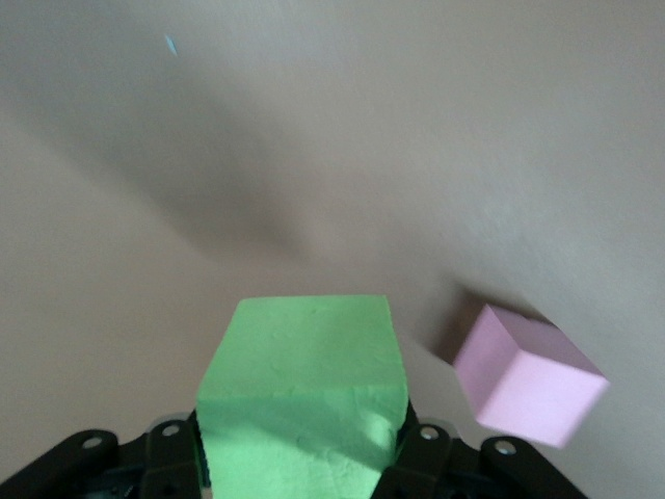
Q: Distance from camera to the pink block: does it exceed 30 centimetres?
A: No.
Q: farther from camera: point (228, 370) or point (468, 47)?
A: point (468, 47)
Q: Locate a green block and estimate the distance from the camera (cm).
A: (302, 374), 12 centimetres
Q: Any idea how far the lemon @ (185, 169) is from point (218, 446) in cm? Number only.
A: No lemon in this image.
